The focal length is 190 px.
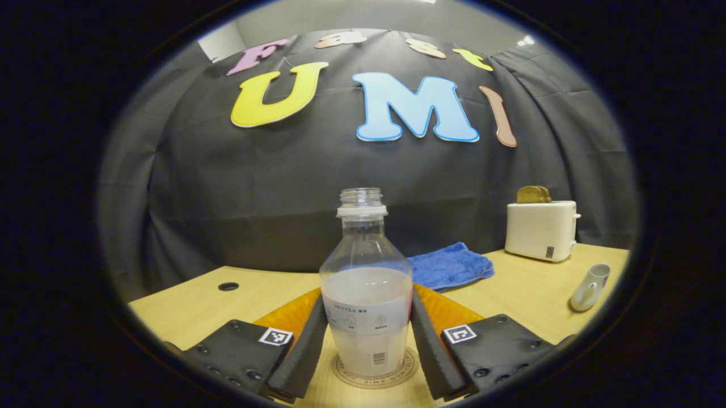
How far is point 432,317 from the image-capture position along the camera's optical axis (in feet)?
0.276

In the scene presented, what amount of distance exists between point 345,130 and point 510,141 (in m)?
0.630

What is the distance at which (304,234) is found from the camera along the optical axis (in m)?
0.459

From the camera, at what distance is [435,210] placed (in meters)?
0.472

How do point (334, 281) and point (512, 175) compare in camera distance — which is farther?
point (512, 175)

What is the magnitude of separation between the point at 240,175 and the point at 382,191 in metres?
0.419

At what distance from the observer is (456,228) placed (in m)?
0.480

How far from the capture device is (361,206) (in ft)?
0.368

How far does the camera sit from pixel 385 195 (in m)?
0.462

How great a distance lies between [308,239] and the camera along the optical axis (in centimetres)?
46.1

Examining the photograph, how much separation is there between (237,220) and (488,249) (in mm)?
805

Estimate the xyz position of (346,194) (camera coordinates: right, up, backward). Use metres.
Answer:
(-0.011, 0.010, -0.115)

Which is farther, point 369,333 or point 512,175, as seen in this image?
point 512,175

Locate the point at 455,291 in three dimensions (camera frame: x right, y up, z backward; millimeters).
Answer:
(191, -200, -308)

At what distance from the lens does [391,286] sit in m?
0.096

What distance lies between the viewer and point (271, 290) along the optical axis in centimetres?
35.5

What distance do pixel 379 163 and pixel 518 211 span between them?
44.6cm

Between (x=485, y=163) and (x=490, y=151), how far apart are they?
2.68 inches

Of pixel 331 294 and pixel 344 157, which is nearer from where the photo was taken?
pixel 331 294

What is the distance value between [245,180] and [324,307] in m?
0.491

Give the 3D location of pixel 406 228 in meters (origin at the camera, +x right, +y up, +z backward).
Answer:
(0.114, -0.064, -0.470)
